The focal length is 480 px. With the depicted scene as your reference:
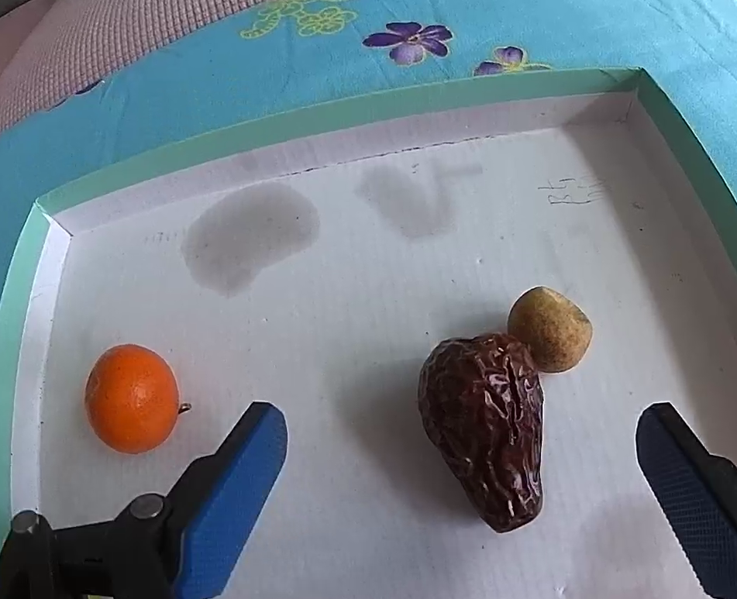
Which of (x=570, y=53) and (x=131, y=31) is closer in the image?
(x=570, y=53)

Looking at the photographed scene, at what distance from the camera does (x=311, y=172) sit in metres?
0.198

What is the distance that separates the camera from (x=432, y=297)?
0.162 meters

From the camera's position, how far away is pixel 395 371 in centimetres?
15.3

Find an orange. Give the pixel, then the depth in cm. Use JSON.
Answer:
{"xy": [132, 399], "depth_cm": 13.5}

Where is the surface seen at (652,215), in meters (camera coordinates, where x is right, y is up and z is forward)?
(0.110, 0.033, 0.160)

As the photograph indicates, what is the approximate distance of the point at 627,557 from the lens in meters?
0.112

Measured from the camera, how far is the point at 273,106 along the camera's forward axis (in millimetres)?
225

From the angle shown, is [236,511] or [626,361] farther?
[626,361]

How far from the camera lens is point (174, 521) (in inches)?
2.90

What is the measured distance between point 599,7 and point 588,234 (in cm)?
18.0

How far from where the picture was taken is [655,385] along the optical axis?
0.434 feet

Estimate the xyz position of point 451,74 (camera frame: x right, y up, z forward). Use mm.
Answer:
(38, 112, 215)

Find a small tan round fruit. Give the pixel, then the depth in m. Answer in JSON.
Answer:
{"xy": [550, 328], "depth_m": 0.128}

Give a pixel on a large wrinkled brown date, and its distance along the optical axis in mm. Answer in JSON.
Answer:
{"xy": [483, 431], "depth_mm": 115}

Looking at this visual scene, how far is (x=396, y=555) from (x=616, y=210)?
0.147m

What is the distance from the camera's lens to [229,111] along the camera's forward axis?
230mm

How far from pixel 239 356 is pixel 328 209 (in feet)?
0.221

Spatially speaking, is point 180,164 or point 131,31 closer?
point 180,164

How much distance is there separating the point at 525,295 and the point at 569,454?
0.051 metres
